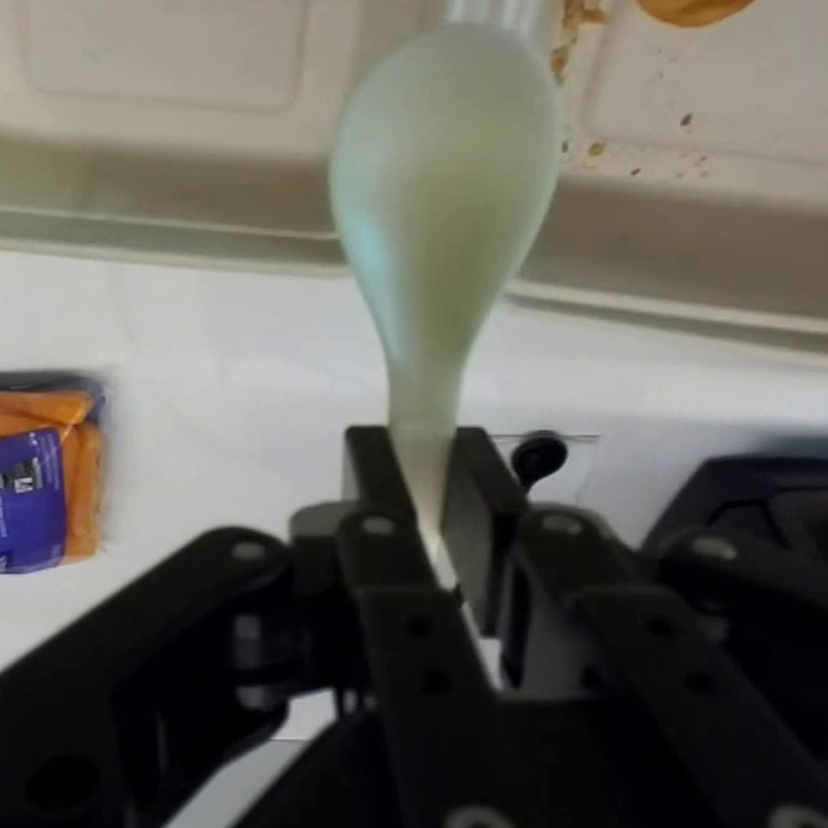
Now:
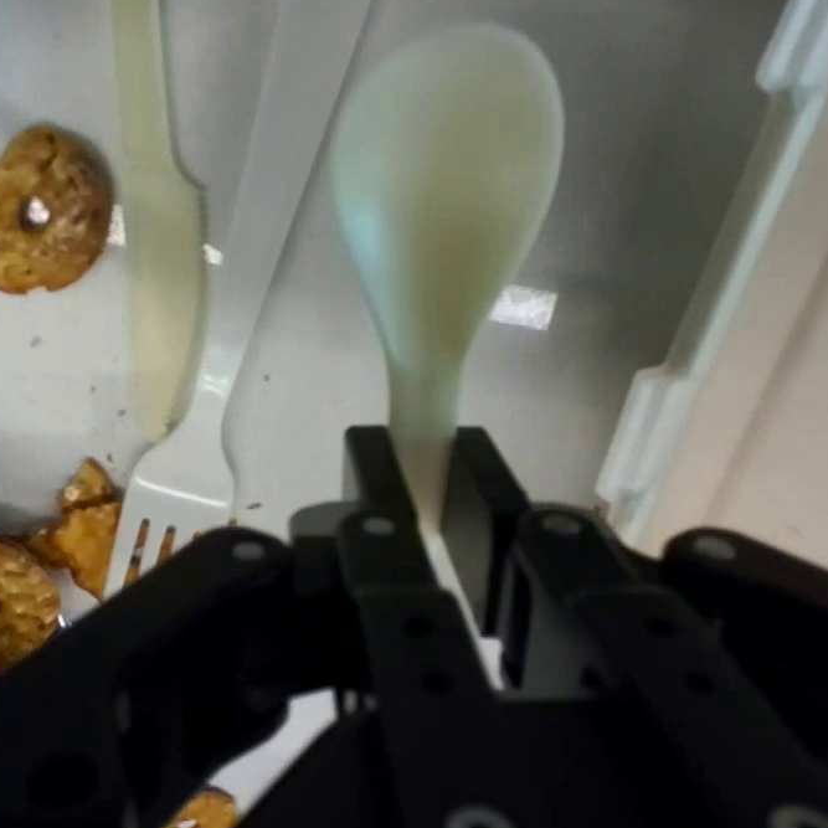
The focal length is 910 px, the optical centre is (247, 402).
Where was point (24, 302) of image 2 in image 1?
out of view
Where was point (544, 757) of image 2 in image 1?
on the gripper
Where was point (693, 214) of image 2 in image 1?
out of view
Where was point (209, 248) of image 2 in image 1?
out of view
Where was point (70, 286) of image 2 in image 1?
out of view
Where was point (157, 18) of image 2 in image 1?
out of view
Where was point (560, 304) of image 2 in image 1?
out of view
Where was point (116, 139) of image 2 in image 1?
out of view
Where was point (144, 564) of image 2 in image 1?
out of view
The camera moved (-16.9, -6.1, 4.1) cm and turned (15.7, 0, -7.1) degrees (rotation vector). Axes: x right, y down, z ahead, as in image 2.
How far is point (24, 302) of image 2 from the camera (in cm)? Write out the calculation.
In image 1: out of view, so can't triangulate
Depth by eye ≈ 21.2 cm
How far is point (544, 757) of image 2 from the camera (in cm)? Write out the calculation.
In image 1: it moves with the camera, so can't triangulate
Depth by eye ≈ 8.6 cm
